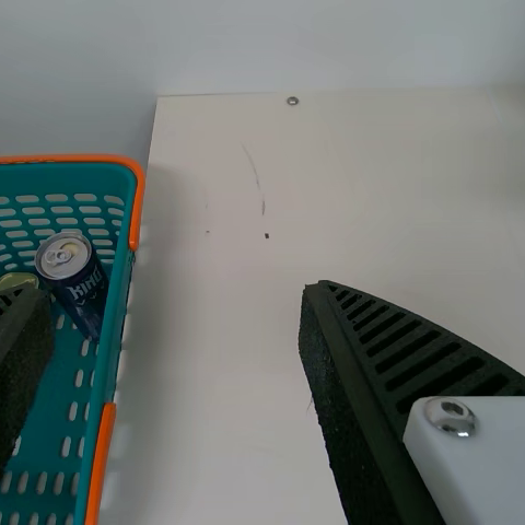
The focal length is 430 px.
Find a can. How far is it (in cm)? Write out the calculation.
Pixel: (67, 263)
Edge pixels: (58, 299), (102, 266)
Span in pixels = sqrt((102 - 58)^2 + (299 - 266)^2) = 55 px
True span: about 5.2 cm
Distance = focal length * true span / span in pixels = 430 * 5.2 / 55 = 40.7 cm
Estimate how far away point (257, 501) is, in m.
0.296
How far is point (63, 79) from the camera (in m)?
0.531
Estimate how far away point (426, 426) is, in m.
0.065
